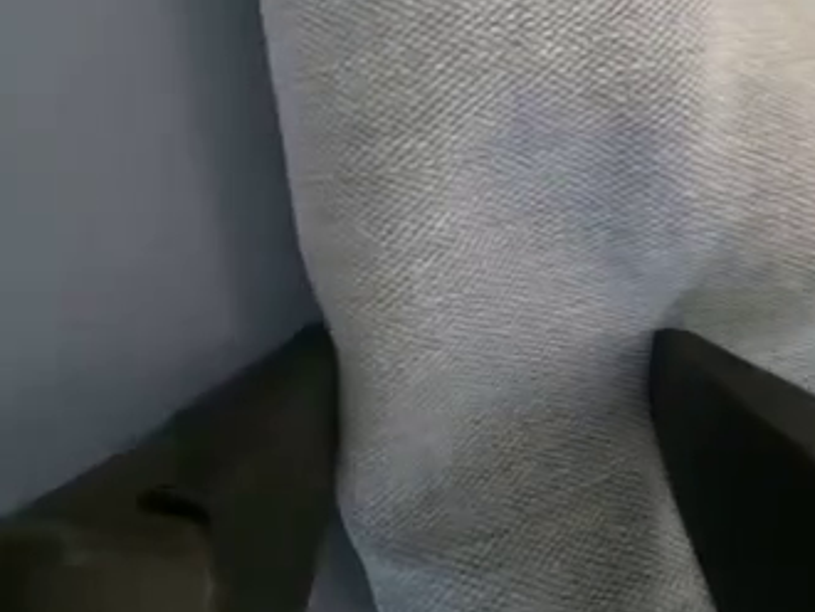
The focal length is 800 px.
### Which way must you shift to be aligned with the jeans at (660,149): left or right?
Relative to the end effector, the jeans at (660,149) falls on the right.

